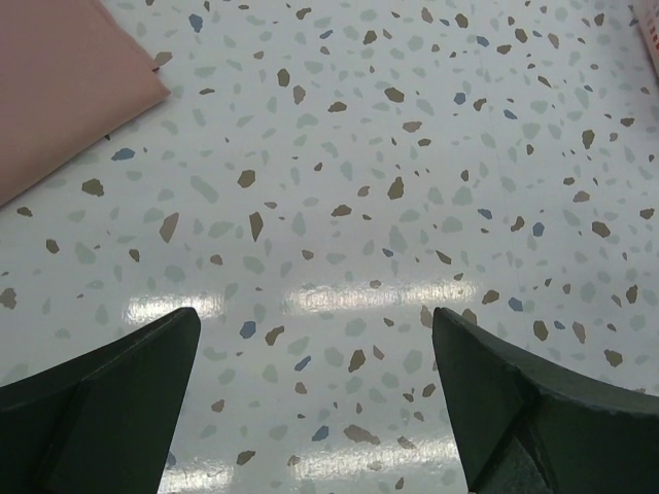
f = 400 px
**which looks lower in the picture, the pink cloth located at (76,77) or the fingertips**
the fingertips

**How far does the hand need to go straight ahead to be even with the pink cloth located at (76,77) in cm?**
25.5 cm

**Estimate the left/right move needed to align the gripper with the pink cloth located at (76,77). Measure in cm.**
left: 21.1 cm

